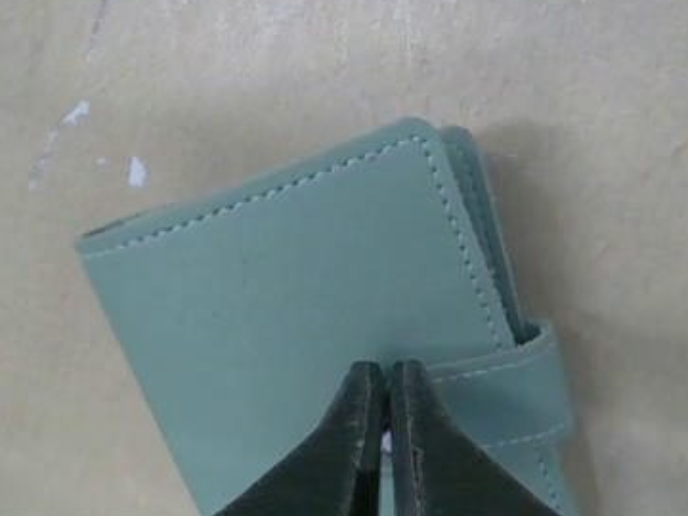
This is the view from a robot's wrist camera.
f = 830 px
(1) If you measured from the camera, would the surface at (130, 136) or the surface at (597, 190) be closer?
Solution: The surface at (597, 190) is nearer.
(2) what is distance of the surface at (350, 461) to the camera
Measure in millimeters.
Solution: Somewhere near 95 millimeters.
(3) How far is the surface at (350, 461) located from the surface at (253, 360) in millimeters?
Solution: Looks like 67 millimeters.
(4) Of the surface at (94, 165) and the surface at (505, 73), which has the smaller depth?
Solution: The surface at (505, 73) is nearer.
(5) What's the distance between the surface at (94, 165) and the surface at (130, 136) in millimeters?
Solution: Roughly 14 millimeters in a straight line.
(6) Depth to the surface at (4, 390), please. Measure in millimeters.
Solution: 243 millimeters, roughly.
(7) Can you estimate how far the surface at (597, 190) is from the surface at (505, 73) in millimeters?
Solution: They're about 30 millimeters apart.
